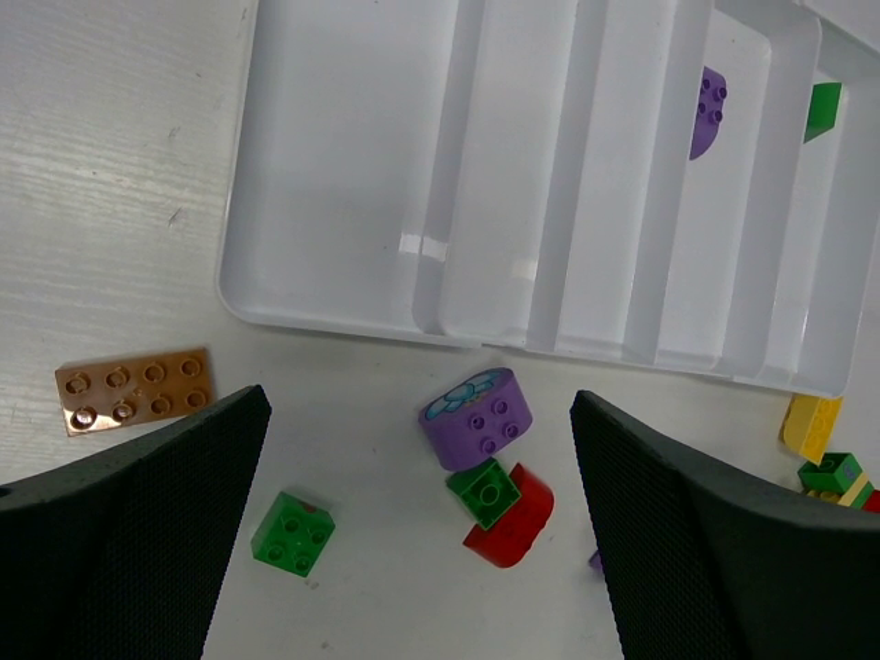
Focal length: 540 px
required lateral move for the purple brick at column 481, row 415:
right
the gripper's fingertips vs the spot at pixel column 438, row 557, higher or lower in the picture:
higher
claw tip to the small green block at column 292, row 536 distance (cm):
17.1
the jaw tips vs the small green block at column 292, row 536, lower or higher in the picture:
higher
